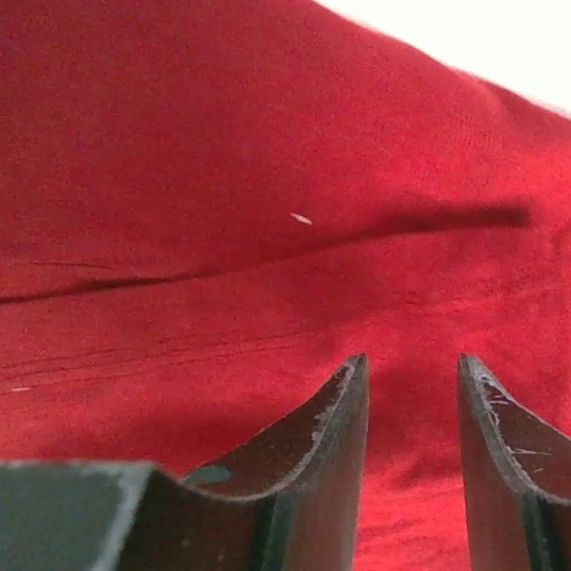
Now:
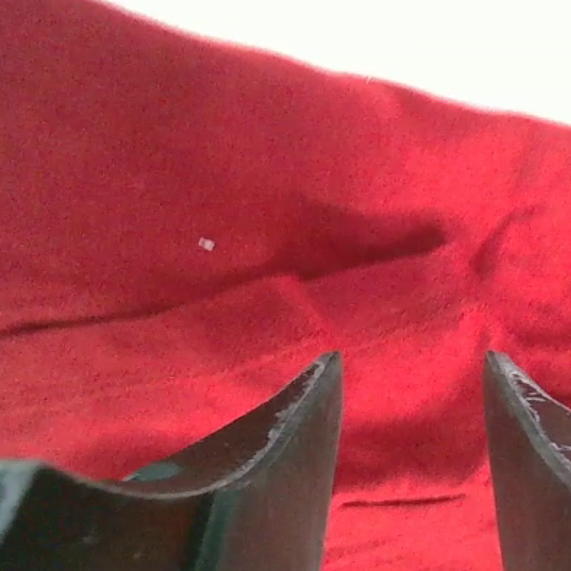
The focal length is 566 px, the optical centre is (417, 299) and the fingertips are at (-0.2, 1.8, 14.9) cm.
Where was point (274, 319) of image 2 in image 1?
[364, 285]
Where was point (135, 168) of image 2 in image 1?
[244, 133]
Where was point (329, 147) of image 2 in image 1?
[436, 133]
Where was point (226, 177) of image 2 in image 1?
[332, 156]
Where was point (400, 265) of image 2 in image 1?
[487, 244]
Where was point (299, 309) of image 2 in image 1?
[389, 276]
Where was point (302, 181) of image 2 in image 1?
[404, 166]
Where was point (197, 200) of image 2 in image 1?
[299, 174]
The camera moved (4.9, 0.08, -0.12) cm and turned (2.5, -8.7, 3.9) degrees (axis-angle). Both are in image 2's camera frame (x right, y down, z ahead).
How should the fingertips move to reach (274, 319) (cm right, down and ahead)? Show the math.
Match in image 1: (364, 285)
Lens distortion: small
Without the rotation = (364, 285) rotated by (-2.5, 8.7, -3.9) degrees = (450, 310)
Disparity in x = 450 - 274 = 176 px
Pixels from centre = 450 - 417 = 33 px
Depth = (focal length * move right - pixels from centre * move ahead) / disparity = (566 * 4.9 - 33 * (-0.12)) / 176 = (2773.4 - (-3.96)) / 176 = 2777.36 / 176 = 15.8 cm
Right of the camera = (x - centre x) * depth / focal length = (274 - 417) * 15.8 / 566 = -4.0 cm
Down from the camera = (y - centre y) * depth / focal length = (319 - 299) * 15.8 / 566 = 0.6 cm
Offset = (right, down, depth) - fingertips = (-4.0, 0.6, 15.8) - (-0.2, 1.8, 14.9) = (-3.8, -1.2, 0.9) cm
If I closed now, would that point be between the fingertips? maybe
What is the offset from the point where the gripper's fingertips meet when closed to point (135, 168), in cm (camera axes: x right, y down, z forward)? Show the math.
Match in image 1: (244, 133)
Lens distortion: small
Without the rotation = (244, 133) rotated by (-2.5, 8.7, -3.9) degrees = (326, 173)
Disparity in x = 326 - 135 = 191 px
Pixels from centre = 326 - 417 = -91 px
Depth = (focal length * move right - pixels from centre * move ahead) / disparity = (566 * 4.9 - (-91) * (-0.12)) / 191 = (2773.4 - 10.92) / 191 = 2762.48 / 191 = 14.5 cm
Right of the camera = (x - centre x) * depth / focal length = (135 - 417) * 14.5 / 566 = -7.2 cm
Down from the camera = (y - centre y) * depth / focal length = (168 - 299) * 14.5 / 566 = -3.4 cm
Offset = (right, down, depth) - fingertips = (-7.2, -3.4, 14.5) - (-0.2, 1.8, 14.9) = (-7.0, -5.2, -0.4) cm
If I closed now, would that point be between the fingertips? no
